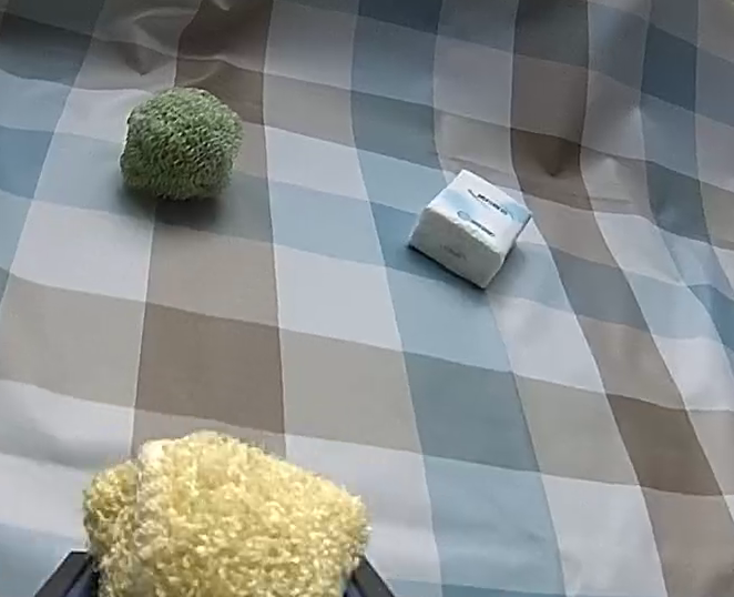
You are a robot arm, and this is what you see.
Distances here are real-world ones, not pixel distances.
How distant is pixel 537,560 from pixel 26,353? About 23.4 cm.
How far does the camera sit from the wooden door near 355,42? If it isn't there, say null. null
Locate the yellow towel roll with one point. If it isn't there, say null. 222,545
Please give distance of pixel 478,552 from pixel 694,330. About 28.2 cm.
